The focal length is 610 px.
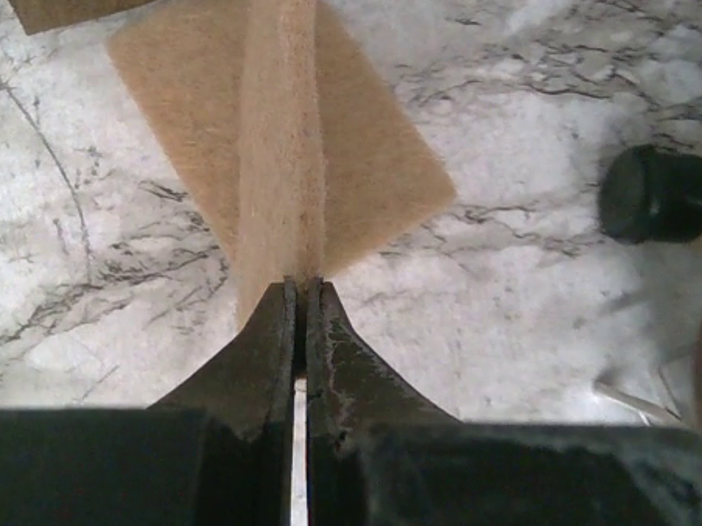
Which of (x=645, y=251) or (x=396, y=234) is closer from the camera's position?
(x=396, y=234)

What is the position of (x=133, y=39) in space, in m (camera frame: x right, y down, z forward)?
(-0.100, -0.103, 0.270)

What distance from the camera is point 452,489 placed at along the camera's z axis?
1.26 inches

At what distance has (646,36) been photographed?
0.290 m

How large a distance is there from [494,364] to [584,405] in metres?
0.041

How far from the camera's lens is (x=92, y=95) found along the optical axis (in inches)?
10.70

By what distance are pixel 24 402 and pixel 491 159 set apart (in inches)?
8.98

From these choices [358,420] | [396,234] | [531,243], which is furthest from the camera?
[531,243]

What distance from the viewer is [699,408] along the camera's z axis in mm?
238

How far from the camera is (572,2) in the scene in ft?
0.952

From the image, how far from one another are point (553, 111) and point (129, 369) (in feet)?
0.723

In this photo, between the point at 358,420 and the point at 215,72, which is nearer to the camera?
the point at 358,420

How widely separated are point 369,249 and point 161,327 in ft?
0.312

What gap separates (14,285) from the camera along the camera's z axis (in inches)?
10.16

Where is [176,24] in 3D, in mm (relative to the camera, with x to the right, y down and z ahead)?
(-80, -110, 270)

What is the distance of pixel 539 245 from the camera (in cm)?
27.3

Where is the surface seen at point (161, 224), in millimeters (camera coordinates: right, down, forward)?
(-84, -17, 265)

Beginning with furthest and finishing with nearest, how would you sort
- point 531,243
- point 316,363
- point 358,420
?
1. point 531,243
2. point 316,363
3. point 358,420

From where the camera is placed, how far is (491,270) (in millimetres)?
270

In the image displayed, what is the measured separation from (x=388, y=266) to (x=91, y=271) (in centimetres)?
13.0

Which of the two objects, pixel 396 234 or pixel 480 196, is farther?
pixel 480 196

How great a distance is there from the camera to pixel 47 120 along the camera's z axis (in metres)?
0.269

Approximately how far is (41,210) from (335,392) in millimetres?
230
